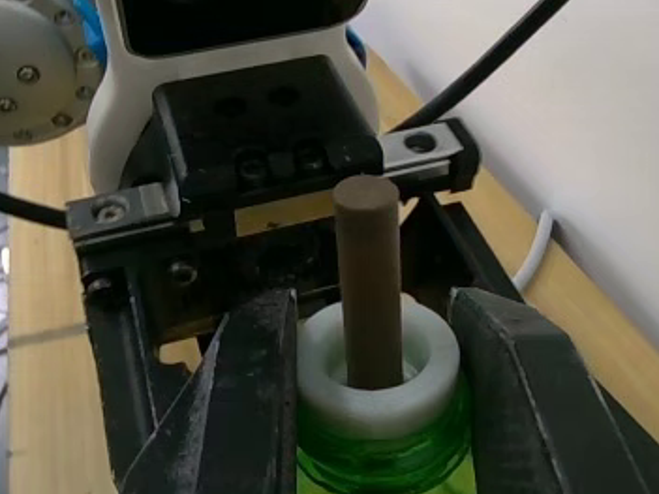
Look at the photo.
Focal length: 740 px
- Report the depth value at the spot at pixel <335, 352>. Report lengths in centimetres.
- 9.4 centimetres
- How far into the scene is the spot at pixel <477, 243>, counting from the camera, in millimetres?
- 146 millimetres
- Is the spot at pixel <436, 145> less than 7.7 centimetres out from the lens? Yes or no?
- no
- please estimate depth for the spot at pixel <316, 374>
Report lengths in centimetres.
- 8.9 centimetres
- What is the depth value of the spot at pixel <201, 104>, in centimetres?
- 13.3 centimetres
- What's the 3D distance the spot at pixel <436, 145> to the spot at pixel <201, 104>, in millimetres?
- 45 millimetres
